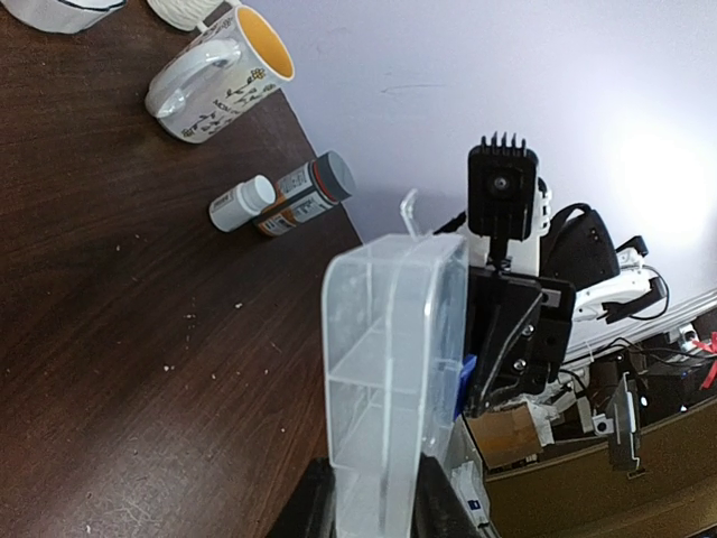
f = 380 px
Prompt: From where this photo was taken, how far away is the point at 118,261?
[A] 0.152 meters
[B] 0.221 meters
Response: [B] 0.221 meters

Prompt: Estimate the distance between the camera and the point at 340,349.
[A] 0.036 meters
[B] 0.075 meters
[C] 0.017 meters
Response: [B] 0.075 meters

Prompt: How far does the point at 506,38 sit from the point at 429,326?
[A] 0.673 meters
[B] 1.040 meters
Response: [A] 0.673 meters

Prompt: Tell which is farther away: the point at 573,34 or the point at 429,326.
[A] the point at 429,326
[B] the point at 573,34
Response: [B] the point at 573,34

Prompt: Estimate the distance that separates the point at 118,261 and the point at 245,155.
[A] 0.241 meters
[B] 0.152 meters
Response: [A] 0.241 meters

